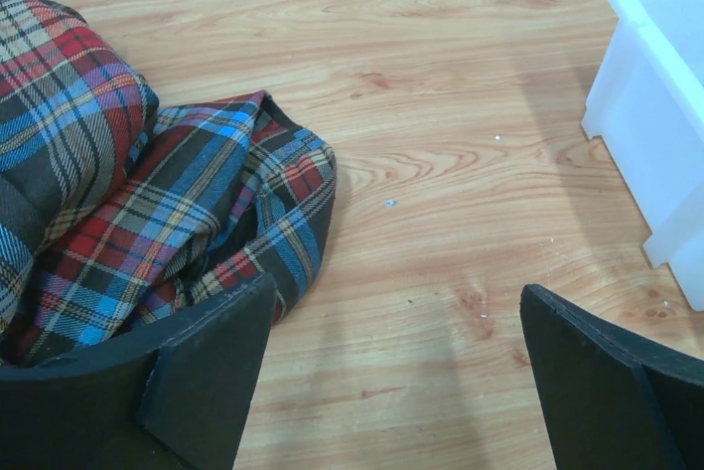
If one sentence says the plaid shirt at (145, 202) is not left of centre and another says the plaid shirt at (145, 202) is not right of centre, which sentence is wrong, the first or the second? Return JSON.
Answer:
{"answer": "the first"}
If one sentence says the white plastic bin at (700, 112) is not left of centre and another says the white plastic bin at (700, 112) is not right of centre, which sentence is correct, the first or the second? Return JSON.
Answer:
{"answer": "the first"}
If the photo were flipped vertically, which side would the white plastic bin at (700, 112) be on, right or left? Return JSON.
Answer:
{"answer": "right"}
